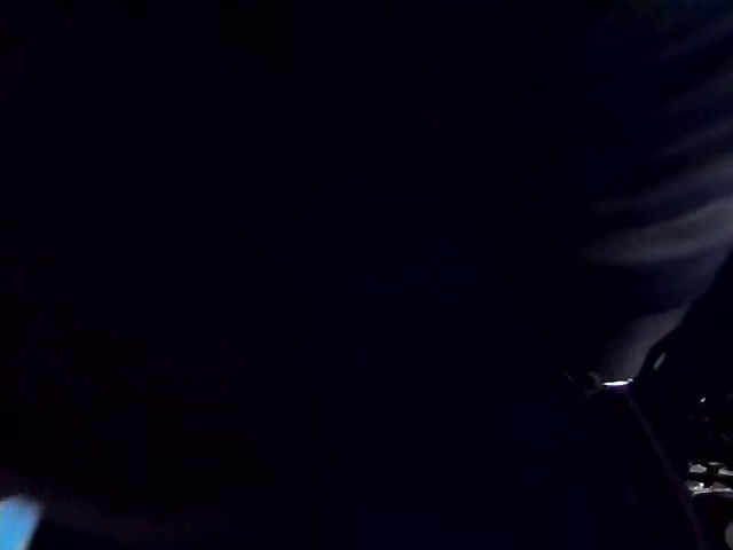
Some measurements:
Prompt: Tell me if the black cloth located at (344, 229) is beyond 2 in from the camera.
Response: yes

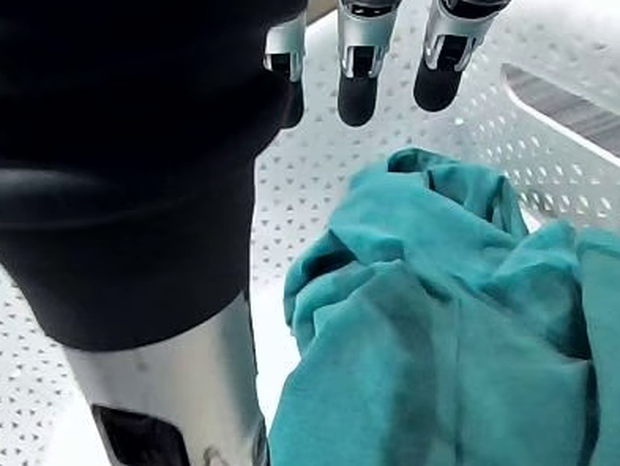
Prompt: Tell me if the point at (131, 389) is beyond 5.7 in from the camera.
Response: no

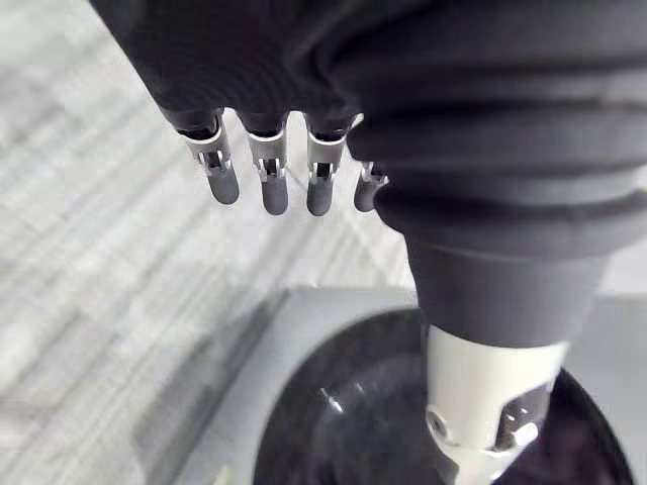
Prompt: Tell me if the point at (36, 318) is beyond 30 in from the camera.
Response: no

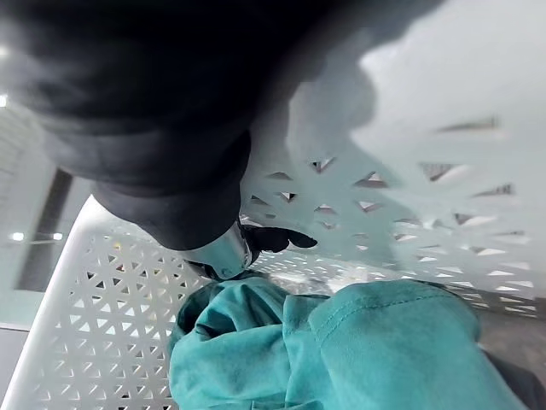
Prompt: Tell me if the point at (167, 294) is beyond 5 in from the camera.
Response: yes

